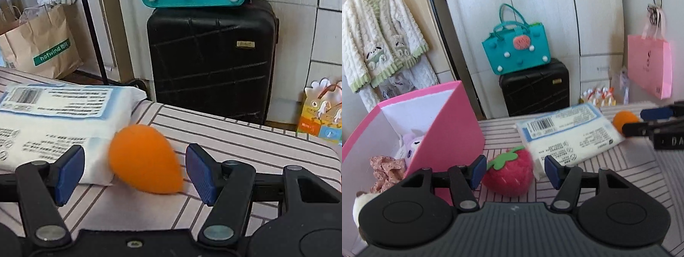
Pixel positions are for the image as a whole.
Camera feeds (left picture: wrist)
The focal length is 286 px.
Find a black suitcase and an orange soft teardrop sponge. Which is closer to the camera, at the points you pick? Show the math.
Black suitcase: pixel (212, 59), depth ~ 71.0 cm
Orange soft teardrop sponge: pixel (145, 164), depth ~ 16.0 cm
Depths: 16.0 < 71.0
Answer: orange soft teardrop sponge
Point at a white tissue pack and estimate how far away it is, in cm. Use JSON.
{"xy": [58, 124], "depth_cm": 21.0}
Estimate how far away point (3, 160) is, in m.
0.190
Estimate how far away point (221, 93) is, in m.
0.755
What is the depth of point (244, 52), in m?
0.663
